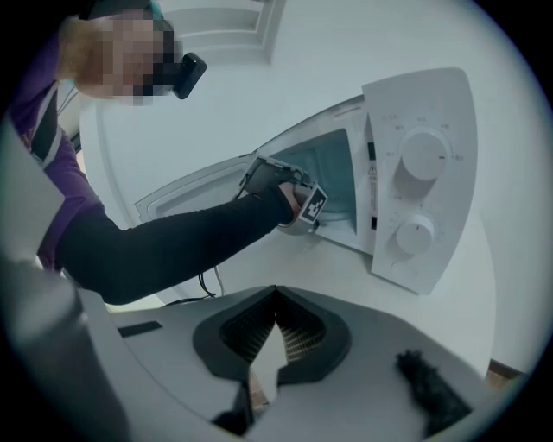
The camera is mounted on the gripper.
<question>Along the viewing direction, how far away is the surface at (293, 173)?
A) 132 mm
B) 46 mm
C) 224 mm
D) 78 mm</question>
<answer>C</answer>
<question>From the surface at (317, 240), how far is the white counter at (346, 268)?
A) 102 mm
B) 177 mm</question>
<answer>A</answer>
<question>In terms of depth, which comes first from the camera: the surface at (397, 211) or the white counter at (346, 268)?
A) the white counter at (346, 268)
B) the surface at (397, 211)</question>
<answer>B</answer>
